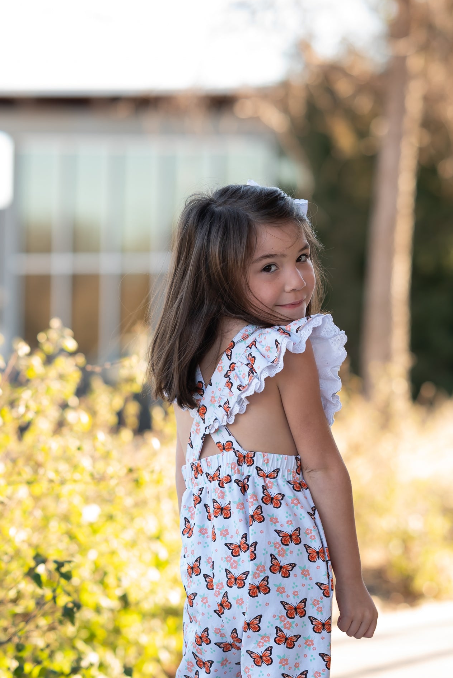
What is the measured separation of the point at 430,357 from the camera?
29.5 meters

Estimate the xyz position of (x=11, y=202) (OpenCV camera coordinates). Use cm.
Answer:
(-492, -313, 3739)

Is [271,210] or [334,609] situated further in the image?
[334,609]

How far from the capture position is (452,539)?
38.4 ft

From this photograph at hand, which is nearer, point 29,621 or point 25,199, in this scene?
point 29,621

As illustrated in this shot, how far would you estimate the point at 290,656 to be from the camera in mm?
3320

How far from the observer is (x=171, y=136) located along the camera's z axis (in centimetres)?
3486

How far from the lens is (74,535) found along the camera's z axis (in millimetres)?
5144

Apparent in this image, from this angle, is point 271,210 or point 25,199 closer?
point 271,210

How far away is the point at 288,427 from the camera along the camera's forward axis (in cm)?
345

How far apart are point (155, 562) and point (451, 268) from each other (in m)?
23.9

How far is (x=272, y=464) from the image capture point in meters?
3.38

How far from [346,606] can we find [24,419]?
80.1 inches

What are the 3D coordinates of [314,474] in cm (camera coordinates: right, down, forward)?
(18, 28, 339)

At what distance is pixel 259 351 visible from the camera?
11.1 ft

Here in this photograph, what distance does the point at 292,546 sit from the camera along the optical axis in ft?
10.9

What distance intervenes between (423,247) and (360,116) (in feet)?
11.7

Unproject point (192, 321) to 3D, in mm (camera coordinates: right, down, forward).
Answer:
(-77, -40, 3686)

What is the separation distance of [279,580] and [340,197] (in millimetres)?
27488

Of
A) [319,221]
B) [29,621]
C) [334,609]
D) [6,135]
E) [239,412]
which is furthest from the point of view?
[6,135]

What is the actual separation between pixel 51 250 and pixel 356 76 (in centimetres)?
2102

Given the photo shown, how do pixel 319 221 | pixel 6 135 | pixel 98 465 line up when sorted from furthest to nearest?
pixel 6 135 → pixel 319 221 → pixel 98 465

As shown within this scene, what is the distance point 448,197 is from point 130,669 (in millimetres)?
25178
